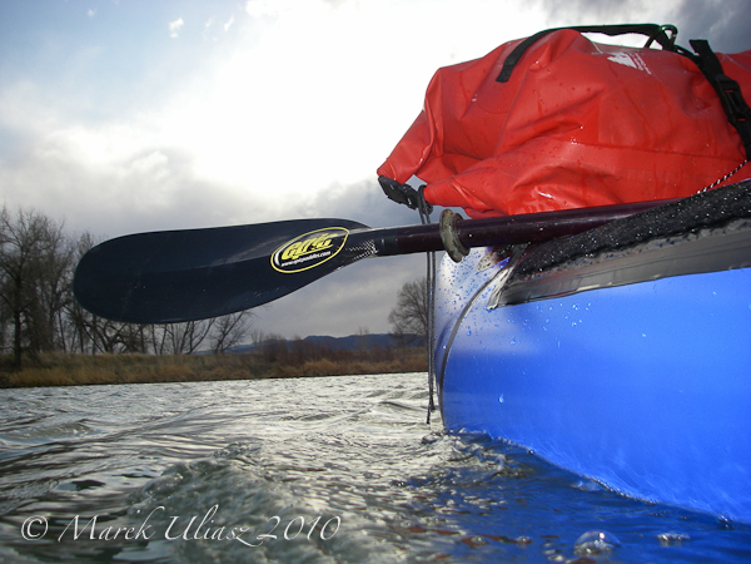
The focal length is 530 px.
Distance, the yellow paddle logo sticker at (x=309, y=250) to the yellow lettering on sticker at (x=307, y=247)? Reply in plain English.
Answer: Straight-line distance, the yellow paddle logo sticker at (x=309, y=250) to the yellow lettering on sticker at (x=307, y=247): 0.7 cm.
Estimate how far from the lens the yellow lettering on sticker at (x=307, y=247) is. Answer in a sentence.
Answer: The yellow lettering on sticker at (x=307, y=247) is at a depth of 80.2 cm.
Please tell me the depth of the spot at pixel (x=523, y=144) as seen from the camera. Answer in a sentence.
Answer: From where the picture was taken, the spot at pixel (x=523, y=144) is about 67.0 cm away.
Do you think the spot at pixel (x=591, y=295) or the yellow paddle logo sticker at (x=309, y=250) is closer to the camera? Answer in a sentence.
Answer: When the spot at pixel (x=591, y=295) and the yellow paddle logo sticker at (x=309, y=250) are compared by distance to the camera, the closer is the spot at pixel (x=591, y=295).
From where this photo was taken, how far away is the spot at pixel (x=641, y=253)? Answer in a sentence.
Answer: The spot at pixel (x=641, y=253) has a depth from the camera of 46.1 cm.
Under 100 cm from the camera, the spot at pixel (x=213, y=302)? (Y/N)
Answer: Y
